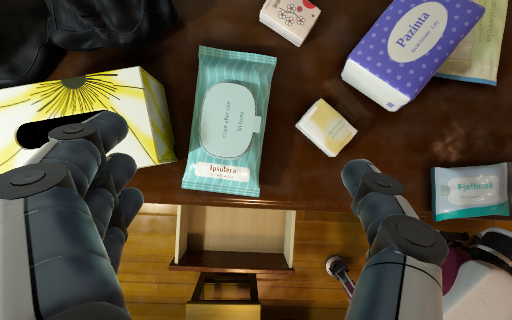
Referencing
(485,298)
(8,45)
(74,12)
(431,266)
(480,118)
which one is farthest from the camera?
(485,298)

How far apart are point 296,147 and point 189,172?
16.5cm

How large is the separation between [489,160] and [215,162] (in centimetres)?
44.0

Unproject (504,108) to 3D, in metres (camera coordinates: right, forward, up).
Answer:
(0.403, 0.382, 0.084)

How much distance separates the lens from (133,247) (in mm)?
1022

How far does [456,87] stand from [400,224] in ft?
1.37

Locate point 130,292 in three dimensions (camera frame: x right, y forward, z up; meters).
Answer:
(-0.547, 1.026, -0.577)

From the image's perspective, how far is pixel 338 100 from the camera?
0.37 meters

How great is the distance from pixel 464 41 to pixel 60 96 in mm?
556

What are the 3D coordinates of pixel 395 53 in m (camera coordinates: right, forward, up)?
(0.179, 0.302, 0.136)

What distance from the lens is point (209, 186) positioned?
1.126 ft

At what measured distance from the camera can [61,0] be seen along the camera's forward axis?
282 mm

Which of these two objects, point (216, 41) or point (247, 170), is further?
point (216, 41)

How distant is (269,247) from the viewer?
0.97 meters

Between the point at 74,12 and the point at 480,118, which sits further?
the point at 480,118

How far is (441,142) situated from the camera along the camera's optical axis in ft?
1.24

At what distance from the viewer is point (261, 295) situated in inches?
41.50

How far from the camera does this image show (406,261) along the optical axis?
74 millimetres

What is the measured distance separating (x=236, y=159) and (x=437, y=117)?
32.9 cm

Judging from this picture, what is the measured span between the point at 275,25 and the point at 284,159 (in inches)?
7.79

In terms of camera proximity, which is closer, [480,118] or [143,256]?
[480,118]

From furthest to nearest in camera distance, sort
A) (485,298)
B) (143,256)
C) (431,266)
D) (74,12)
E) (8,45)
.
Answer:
(143,256)
(485,298)
(8,45)
(74,12)
(431,266)

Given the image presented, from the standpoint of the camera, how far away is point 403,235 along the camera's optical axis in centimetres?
8.4
